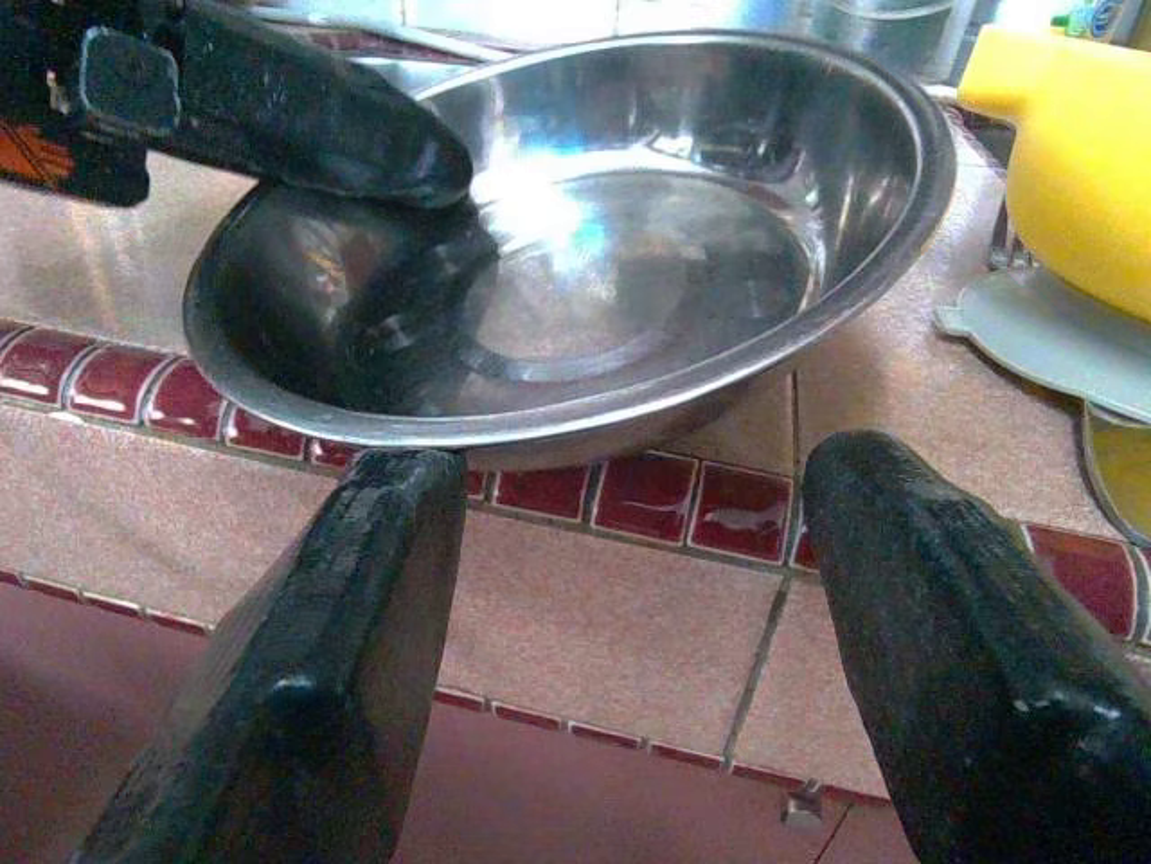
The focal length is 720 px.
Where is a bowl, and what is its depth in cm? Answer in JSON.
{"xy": [630, 233], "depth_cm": 19.7}
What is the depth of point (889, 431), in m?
0.16
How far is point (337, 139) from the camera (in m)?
0.15
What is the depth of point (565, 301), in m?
0.18
